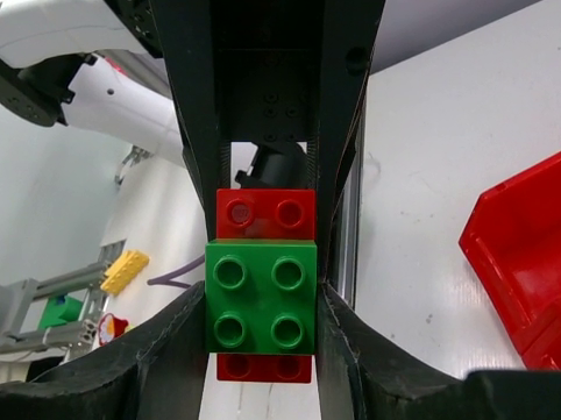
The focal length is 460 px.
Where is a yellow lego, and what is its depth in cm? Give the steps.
Position in the image: (132, 261)
Edge pixels: (104, 290), (141, 252)
Apparent size = √((141 - 104)² + (290 - 252)²) = 53 px
Actual size ≈ 9.6 cm
Depth = focal length · actual size / apparent size = 460 · 9.6 / 53 = 83.3 cm
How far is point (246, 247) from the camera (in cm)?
13.5
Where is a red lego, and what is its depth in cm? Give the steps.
Position in the image: (250, 212)
Edge pixels: (217, 213), (314, 215)
Apparent size = √((314 - 217)² + (215 - 213)²) = 97 px
Actual size ≈ 3.1 cm
Depth = focal length · actual size / apparent size = 460 · 3.1 / 97 = 14.7 cm
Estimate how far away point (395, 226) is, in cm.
52.4
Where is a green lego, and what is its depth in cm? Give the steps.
Position in the image: (261, 282)
Edge pixels: (259, 353), (261, 240)
Apparent size = √((261 - 259)² + (353 - 240)²) = 113 px
Actual size ≈ 3.3 cm
Depth = focal length · actual size / apparent size = 460 · 3.3 / 113 = 13.4 cm
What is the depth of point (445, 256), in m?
0.468
